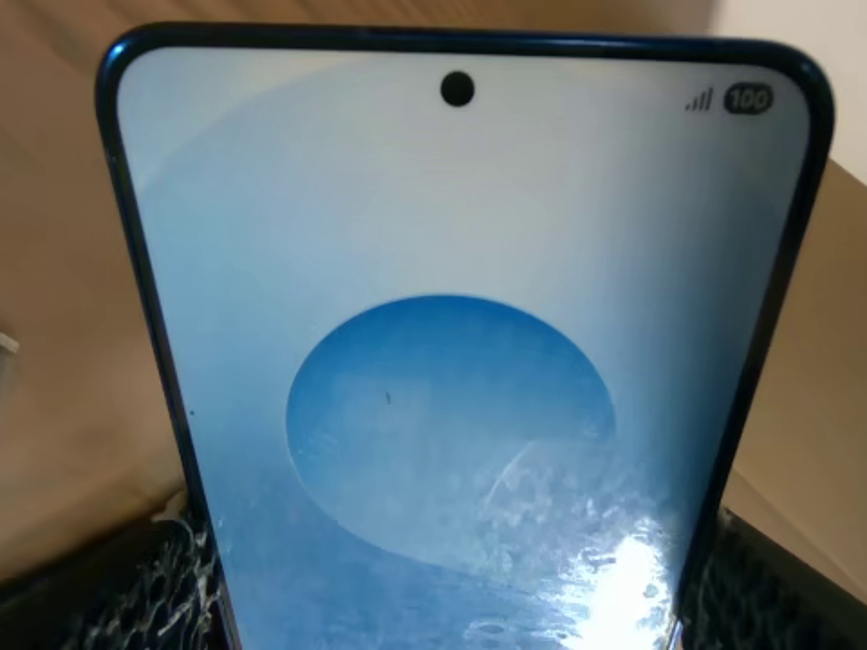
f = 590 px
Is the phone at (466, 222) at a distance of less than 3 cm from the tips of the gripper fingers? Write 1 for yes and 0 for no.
0
